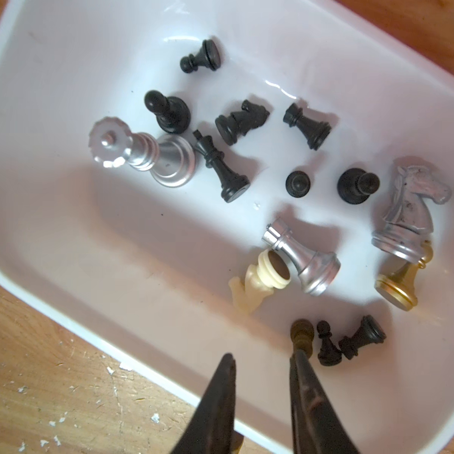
Estimate the left/right move needed to align the gripper with the white storage box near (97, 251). A rough figure will do. Say it as you would aloud.
four inches to the left
how much the gripper must go left-right, up-down and front-back for touching the silver knight? A rough figure will do. Say it as you would aloud.
three inches to the right, one inch up, three inches forward
Quick one: depth of the white storage box? A rough figure will do. Say it as you would aloud.
six inches
